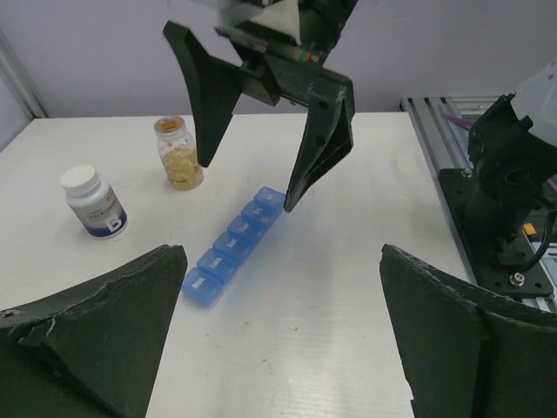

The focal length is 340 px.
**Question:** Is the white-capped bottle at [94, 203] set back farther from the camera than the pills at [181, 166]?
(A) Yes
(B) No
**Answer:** B

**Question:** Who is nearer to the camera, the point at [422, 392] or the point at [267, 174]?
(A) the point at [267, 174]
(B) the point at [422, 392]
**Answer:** B

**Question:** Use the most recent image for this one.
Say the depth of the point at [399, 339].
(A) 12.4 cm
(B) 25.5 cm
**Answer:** A

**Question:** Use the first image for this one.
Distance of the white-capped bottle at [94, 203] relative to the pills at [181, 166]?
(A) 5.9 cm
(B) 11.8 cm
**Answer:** B

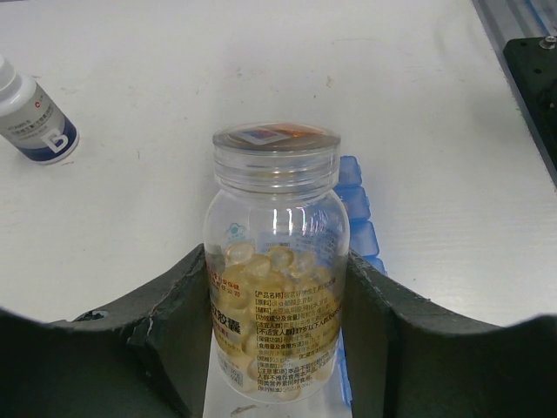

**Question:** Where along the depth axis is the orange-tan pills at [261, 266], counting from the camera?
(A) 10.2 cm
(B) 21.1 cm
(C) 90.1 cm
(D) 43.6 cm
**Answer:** A

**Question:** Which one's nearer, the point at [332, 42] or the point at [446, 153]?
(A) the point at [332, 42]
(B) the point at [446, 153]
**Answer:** B

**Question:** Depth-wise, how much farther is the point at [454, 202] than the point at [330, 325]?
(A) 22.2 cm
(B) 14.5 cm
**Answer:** B

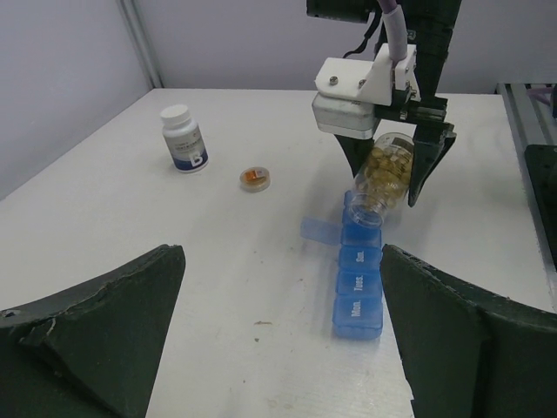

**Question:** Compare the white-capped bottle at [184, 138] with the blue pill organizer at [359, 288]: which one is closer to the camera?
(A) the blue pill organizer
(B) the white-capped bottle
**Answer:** A

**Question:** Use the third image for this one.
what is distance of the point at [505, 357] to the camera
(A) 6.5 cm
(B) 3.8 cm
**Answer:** A

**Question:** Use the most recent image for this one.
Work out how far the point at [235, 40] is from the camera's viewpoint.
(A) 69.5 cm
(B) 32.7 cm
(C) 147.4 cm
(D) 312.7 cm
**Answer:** A

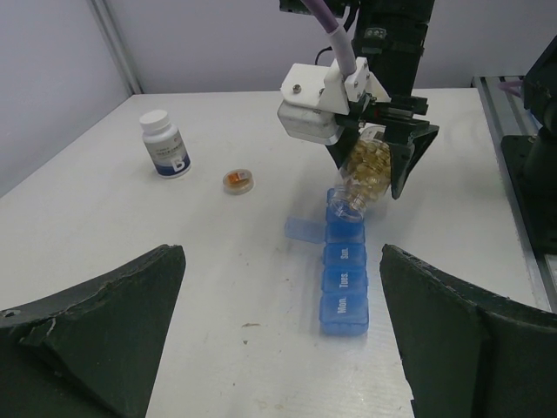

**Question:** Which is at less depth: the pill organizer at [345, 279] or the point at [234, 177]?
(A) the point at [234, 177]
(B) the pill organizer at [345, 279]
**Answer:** B

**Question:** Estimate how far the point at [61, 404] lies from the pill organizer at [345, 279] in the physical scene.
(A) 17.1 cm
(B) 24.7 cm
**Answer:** B

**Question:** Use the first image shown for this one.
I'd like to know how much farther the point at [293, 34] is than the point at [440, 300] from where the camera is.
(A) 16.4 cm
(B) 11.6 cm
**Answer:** B

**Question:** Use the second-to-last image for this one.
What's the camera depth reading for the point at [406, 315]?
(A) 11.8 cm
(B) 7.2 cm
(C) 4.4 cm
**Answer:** A

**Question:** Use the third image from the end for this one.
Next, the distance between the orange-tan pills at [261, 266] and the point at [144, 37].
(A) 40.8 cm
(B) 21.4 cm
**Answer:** A

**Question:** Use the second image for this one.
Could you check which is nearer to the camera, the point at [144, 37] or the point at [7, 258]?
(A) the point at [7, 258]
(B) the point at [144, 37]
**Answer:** A

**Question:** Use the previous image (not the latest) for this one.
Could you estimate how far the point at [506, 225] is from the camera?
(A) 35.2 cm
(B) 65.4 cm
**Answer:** A

